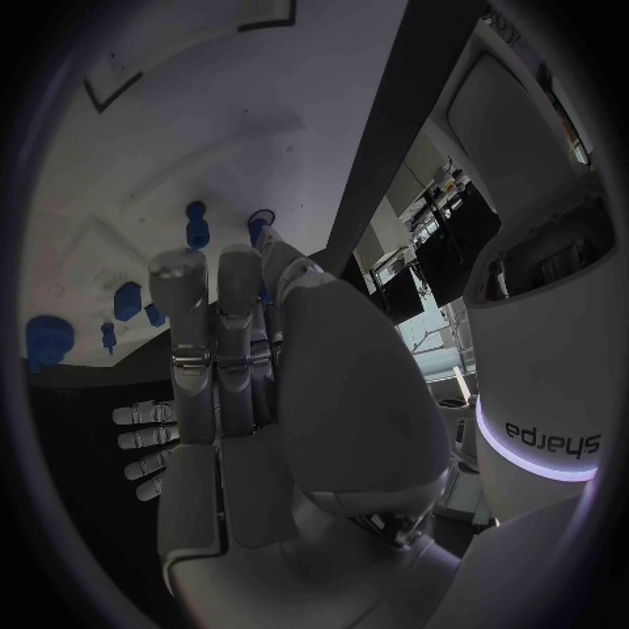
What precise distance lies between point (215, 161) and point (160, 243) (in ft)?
0.20

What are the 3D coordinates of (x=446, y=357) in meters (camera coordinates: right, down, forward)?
(2.626, 0.679, 2.749)

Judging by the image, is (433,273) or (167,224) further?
(433,273)

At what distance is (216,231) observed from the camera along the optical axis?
11.2cm

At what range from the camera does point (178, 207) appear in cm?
7.8

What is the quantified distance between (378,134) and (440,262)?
3.461 ft

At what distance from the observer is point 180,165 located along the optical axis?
0.201 feet

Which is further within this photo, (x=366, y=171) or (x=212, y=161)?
(x=366, y=171)

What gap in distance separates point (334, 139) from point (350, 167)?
0.03 meters

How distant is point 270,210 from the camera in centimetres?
12.3

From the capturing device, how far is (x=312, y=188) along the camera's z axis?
0.13 metres

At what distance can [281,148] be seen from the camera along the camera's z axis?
8.4cm

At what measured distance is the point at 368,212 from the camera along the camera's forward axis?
0.22 meters

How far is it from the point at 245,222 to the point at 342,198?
0.10 metres

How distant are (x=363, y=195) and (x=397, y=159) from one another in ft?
0.17

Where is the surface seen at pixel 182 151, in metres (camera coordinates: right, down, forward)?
(-0.061, -0.062, 0.057)

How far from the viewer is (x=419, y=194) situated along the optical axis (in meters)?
0.74

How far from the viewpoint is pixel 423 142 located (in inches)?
23.13

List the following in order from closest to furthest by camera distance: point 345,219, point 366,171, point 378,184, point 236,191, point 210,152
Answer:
point 210,152
point 236,191
point 366,171
point 378,184
point 345,219

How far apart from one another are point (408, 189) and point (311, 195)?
0.96m

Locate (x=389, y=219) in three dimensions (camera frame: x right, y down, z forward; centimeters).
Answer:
(65.1, -61.3, 127.2)

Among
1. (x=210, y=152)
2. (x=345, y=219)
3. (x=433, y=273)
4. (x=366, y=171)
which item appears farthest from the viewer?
(x=433, y=273)
